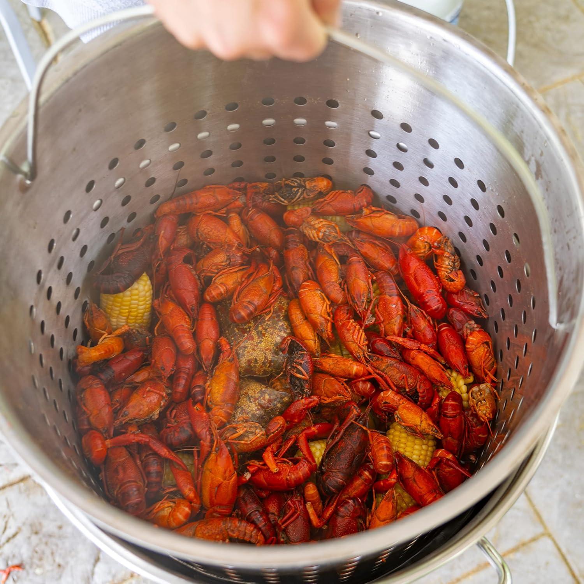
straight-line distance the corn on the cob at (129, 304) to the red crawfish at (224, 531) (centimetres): 23.2
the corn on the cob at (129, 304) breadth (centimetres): 4.9
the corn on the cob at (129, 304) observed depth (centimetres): 77.2
